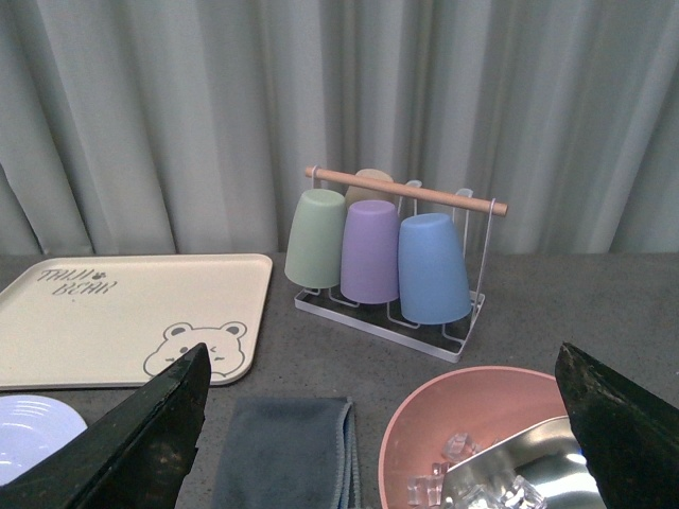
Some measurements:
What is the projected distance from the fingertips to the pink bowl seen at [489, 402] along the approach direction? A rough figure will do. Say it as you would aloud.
seventeen centimetres
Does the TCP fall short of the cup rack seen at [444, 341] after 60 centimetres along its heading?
no
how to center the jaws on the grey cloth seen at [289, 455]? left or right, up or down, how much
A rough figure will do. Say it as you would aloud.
five centimetres to the left and twenty-seven centimetres down
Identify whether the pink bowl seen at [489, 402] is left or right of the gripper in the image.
right
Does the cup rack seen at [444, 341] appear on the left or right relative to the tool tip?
right
